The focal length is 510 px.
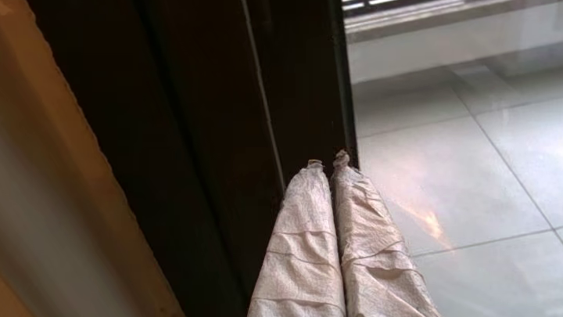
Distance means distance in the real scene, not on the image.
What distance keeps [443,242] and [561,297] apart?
0.999ft

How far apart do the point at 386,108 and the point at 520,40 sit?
1.894ft

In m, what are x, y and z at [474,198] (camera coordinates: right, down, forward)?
(0.546, 0.115, 1.439)

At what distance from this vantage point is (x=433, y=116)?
5.748ft

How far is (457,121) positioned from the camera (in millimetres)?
1710

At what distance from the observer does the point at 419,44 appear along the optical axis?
1879 mm

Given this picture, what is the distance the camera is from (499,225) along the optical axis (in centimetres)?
135.1

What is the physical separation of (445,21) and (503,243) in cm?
87.9

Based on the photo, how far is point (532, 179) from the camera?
57.57 inches

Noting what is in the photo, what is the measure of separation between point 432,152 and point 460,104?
266 millimetres

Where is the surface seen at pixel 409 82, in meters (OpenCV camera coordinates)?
(0.468, -0.273, 1.905)

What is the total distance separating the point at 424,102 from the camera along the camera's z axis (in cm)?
181.4

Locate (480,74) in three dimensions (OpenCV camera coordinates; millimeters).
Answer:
(719, -299, 1881)

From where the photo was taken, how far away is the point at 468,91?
1827 millimetres

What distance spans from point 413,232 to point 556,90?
808mm

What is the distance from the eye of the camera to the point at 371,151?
1661mm

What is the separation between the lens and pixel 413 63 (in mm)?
1909

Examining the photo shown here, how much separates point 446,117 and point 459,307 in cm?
75.2
